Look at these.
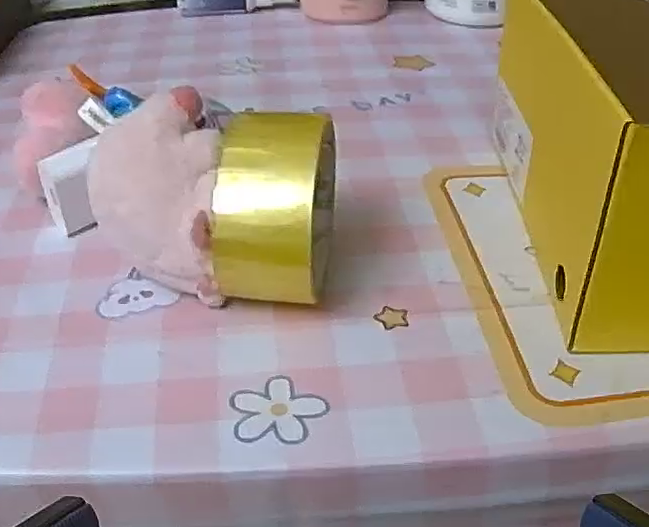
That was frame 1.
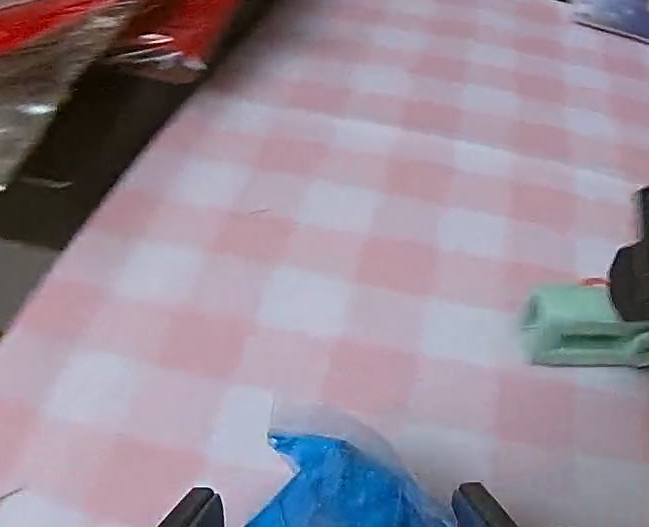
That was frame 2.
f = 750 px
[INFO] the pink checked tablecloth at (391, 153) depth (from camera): 31.7 cm
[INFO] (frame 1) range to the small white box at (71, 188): 39.7 cm
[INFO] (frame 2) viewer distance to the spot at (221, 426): 21.2 cm
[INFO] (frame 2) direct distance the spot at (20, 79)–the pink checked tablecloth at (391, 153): 15.5 cm
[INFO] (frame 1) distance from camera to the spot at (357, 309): 35.9 cm
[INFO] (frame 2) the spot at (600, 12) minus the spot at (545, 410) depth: 20.8 cm
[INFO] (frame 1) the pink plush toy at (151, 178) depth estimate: 34.1 cm
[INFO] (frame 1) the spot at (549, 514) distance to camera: 30.7 cm
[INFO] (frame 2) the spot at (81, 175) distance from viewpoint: 28.7 cm
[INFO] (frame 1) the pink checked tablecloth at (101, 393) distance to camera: 31.5 cm
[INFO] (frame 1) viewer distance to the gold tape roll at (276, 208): 31.3 cm
